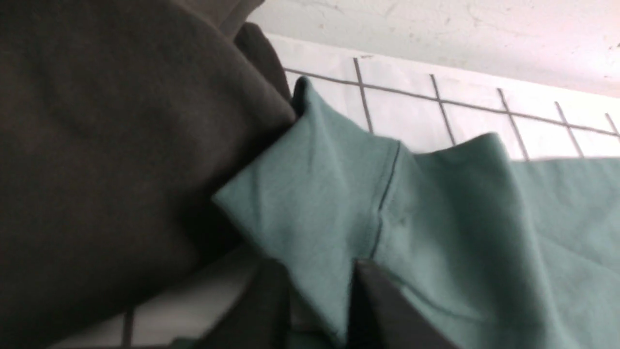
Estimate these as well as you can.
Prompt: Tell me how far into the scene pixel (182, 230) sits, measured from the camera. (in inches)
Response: about 4.7 inches

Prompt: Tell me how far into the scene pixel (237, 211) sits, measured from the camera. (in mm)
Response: about 117 millimetres

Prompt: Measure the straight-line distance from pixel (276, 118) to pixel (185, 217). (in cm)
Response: about 3.7 centimetres

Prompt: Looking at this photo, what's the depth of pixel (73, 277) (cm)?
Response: about 10.6 centimetres

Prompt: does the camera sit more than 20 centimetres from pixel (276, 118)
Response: no

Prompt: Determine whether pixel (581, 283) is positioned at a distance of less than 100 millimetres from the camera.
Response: no

